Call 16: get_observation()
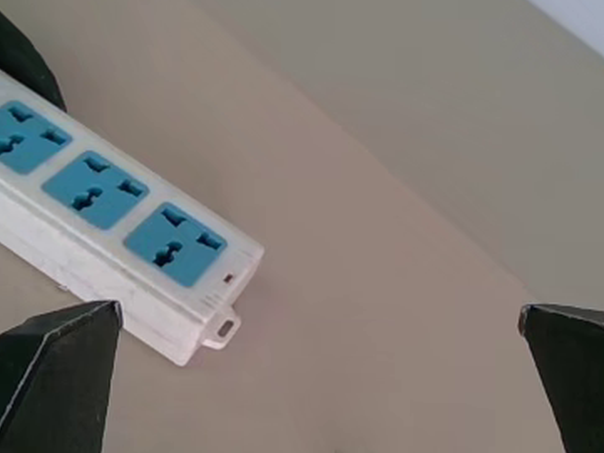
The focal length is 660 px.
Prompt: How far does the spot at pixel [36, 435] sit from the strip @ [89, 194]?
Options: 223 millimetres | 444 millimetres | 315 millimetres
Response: 223 millimetres

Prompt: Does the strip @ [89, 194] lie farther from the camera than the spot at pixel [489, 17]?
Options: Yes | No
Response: No

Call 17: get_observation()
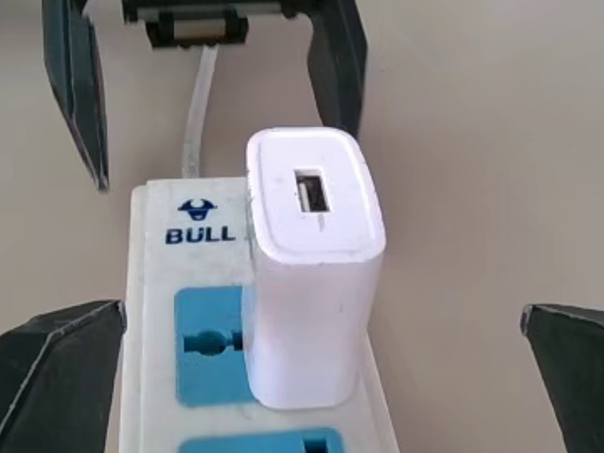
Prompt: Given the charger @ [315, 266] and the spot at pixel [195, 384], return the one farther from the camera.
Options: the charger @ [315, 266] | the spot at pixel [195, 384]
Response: the spot at pixel [195, 384]

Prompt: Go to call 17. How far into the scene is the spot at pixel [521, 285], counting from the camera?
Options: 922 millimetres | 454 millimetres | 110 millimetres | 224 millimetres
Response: 224 millimetres

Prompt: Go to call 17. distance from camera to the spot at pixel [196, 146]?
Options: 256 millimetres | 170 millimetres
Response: 256 millimetres

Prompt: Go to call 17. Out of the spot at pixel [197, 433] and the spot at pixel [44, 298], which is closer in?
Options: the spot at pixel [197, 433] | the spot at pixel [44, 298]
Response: the spot at pixel [197, 433]

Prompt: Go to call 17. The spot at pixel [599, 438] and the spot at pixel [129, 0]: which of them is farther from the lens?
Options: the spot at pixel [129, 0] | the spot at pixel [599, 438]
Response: the spot at pixel [129, 0]

